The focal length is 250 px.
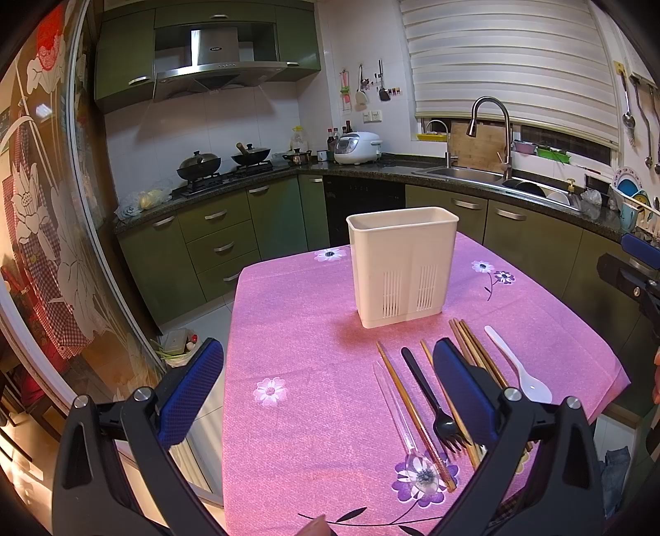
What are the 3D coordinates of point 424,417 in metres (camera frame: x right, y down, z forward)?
(0.105, 0.160, 0.227)

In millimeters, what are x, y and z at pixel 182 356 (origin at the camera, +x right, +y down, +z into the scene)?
(-697, 411, 1026)

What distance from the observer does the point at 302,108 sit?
202.3 centimetres

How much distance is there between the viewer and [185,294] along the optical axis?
1.456 meters

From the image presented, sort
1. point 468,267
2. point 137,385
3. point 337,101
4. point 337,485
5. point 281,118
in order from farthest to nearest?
point 281,118, point 337,101, point 137,385, point 468,267, point 337,485

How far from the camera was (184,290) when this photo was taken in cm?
144.4

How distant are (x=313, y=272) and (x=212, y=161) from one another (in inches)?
54.08

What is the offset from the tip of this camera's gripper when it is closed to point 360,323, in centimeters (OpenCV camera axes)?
(5.1, 4.6, 24.9)

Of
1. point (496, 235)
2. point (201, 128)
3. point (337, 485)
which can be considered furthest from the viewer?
point (201, 128)

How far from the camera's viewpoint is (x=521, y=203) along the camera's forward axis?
691 millimetres

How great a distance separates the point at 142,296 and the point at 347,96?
2131mm

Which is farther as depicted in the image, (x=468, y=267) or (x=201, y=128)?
(x=201, y=128)

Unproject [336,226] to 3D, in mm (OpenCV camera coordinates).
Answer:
(58, -280, 1607)

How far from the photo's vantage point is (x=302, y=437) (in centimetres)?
22.4

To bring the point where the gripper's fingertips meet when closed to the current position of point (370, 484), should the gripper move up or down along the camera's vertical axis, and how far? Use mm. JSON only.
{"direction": "down", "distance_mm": 164}

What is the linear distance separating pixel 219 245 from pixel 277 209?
0.469 metres

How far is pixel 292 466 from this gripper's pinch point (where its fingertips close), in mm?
175

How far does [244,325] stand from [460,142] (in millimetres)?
1499

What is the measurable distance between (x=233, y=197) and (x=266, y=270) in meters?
1.105

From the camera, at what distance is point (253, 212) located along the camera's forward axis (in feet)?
5.197

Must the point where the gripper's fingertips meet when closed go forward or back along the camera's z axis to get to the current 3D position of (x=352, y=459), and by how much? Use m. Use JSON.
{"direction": "forward", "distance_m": 0.068}

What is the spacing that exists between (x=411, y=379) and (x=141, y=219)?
1.491 m

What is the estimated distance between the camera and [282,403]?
0.870 feet

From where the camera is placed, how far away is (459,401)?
7.8 centimetres

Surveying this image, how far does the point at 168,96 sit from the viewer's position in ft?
4.132

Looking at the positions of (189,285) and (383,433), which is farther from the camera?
(189,285)

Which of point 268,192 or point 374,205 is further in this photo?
point 268,192
